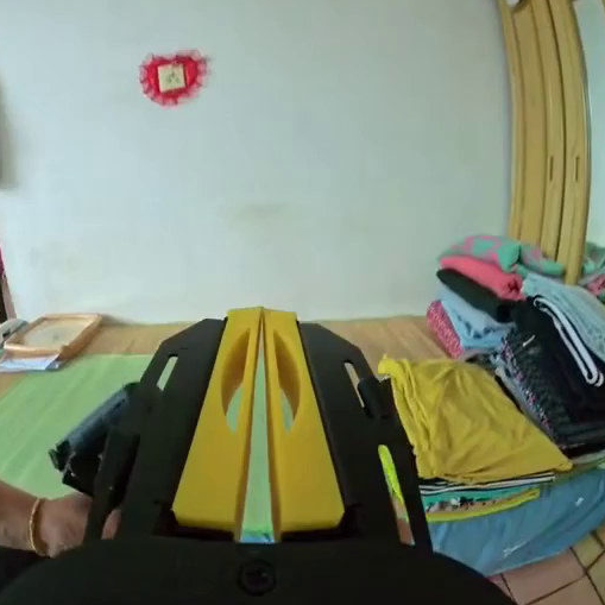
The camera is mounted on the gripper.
Work out which of pixel x=104, y=287 and pixel x=209, y=111 is closer to the camera. Return JSON. -> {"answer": "pixel x=209, y=111"}
How much is the distance from pixel x=209, y=111 to pixel x=221, y=210 in meters? Roughly is fine. Return JSON. -> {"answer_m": 0.7}
What's the distance from my viewpoint to pixel x=491, y=417 in meters? Roughly is fine. Return JSON. -> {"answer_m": 1.1}
Estimate how far from the lens pixel x=221, y=210 is. [meters] Roughly is fine. Return JSON. -> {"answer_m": 2.3}
camera to pixel x=62, y=335 distance pls
[meters] Roughly is fine. Return JSON. -> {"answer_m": 2.1}
